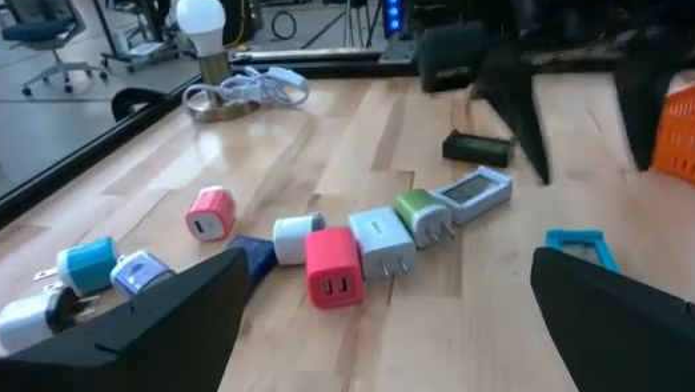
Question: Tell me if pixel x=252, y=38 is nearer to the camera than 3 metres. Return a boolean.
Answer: False

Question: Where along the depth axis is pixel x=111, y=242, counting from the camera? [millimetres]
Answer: 305 millimetres.

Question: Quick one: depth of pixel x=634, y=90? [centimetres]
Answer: 25.5 centimetres.

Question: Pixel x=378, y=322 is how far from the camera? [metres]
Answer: 0.255 metres.

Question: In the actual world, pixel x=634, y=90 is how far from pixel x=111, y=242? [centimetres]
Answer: 35.7 centimetres.

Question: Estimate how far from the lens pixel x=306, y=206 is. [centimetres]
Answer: 37.2 centimetres.

